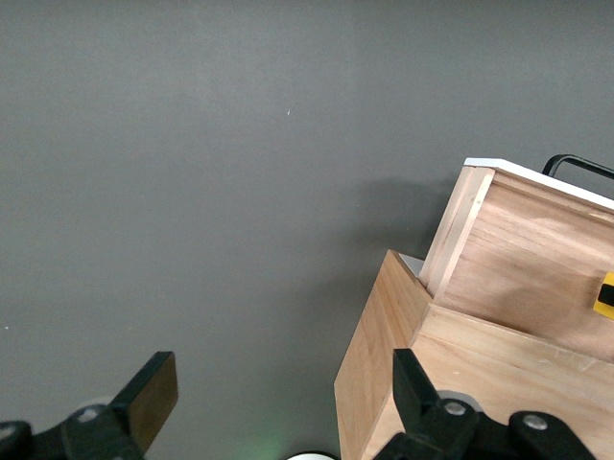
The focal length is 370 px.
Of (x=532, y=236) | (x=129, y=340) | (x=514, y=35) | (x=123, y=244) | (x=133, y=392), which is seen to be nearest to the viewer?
(x=133, y=392)

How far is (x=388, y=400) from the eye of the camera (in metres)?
0.406

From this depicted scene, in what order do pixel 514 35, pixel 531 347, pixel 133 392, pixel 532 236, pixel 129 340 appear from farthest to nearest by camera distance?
pixel 129 340, pixel 514 35, pixel 532 236, pixel 531 347, pixel 133 392

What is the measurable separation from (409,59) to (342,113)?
116 millimetres

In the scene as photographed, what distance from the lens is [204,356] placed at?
636mm

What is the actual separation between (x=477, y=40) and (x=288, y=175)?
0.322 m

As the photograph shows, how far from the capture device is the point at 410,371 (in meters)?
0.130

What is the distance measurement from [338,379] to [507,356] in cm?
31.0

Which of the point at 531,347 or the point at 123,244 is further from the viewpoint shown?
the point at 123,244

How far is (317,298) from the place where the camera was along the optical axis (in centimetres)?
60.7

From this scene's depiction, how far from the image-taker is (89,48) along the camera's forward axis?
0.512 metres

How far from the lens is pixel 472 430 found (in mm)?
97

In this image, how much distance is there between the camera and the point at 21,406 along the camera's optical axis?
664mm

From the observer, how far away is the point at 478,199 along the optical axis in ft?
1.310

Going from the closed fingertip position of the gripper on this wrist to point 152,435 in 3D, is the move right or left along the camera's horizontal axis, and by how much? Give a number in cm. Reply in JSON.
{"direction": "left", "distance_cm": 4.4}

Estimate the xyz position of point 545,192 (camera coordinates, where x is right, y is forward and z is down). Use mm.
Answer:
(257, 402, -46)

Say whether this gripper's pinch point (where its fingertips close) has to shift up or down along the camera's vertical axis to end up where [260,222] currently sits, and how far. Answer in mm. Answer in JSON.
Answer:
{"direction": "up", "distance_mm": 80}

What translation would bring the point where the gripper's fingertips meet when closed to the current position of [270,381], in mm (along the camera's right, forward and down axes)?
(-59, 484, 197)

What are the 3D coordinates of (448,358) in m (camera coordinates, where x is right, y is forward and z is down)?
(0.146, 0.390, 0.132)

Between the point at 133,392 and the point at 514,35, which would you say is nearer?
the point at 133,392

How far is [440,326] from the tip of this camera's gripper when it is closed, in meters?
0.262

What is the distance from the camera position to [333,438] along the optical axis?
2.225 ft

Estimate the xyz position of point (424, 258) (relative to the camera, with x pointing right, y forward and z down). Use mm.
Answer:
(182, 590, 38)

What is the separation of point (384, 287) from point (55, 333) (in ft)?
1.824

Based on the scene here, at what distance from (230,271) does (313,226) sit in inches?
5.96

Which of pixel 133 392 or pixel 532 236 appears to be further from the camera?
pixel 532 236

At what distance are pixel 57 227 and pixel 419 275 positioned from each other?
0.550 meters
